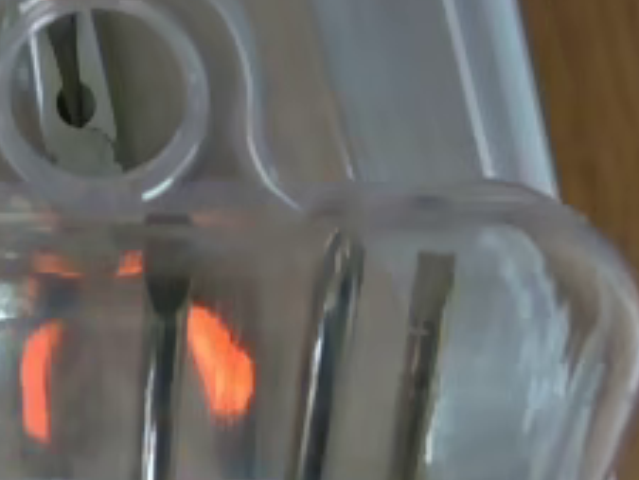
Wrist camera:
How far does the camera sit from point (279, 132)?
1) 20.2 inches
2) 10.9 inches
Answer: 2) 10.9 inches
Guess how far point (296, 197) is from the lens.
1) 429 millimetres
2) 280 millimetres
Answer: 2) 280 millimetres
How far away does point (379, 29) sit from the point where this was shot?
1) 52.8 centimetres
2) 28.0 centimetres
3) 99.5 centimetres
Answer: 2) 28.0 centimetres
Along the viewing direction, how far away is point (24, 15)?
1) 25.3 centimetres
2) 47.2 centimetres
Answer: 1) 25.3 centimetres
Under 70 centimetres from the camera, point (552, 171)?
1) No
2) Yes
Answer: 2) Yes
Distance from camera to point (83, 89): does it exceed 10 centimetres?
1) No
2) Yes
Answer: 2) Yes
